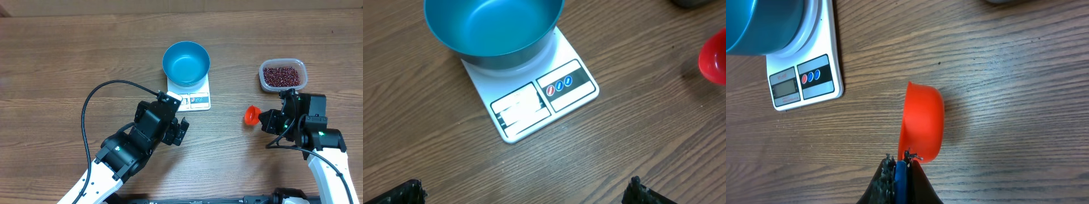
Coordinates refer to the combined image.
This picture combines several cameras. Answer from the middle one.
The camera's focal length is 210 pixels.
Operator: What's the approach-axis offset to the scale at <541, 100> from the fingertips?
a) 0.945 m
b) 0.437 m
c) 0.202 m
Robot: c)
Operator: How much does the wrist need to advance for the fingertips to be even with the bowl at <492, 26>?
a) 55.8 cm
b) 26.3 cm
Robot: b)
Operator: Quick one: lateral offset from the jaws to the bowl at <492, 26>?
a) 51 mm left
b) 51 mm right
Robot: a)
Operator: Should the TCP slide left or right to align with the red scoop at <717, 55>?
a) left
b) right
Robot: b)
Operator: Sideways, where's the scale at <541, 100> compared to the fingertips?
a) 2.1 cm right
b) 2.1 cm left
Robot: a)
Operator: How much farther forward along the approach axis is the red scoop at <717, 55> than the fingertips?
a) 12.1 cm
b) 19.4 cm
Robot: b)
